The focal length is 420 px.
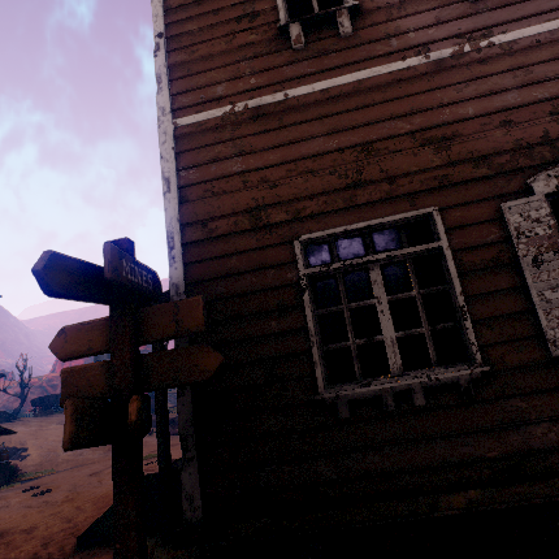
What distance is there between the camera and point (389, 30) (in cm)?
426

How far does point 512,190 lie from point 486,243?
577 millimetres

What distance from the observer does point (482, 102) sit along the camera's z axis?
3.88 m

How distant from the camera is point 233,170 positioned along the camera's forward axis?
4.41m

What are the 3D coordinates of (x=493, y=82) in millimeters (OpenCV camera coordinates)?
(2182, -2011, 3886)

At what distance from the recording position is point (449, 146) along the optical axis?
3.88 m

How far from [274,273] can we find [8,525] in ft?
33.7

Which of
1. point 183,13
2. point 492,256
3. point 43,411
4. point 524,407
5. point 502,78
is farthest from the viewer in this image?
point 43,411

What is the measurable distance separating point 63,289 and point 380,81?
11.7 feet

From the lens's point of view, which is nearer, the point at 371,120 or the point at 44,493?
the point at 371,120

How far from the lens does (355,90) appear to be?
423 centimetres

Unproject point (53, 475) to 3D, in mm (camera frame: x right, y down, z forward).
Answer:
(-8420, 7216, 17352)

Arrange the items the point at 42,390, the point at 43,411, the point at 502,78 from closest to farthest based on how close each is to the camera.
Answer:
the point at 502,78 < the point at 43,411 < the point at 42,390

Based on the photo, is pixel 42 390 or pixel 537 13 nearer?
pixel 537 13

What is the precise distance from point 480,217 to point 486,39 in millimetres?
1976

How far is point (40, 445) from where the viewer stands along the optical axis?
25.4 meters

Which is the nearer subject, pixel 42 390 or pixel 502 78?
pixel 502 78

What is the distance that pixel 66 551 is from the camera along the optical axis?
25.0ft

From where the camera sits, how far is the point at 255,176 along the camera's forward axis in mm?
4353

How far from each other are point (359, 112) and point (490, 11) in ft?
5.94

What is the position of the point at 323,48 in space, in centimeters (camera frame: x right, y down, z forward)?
(50, -263, 442)

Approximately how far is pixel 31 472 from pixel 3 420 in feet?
61.2

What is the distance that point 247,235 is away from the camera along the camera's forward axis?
13.9 ft
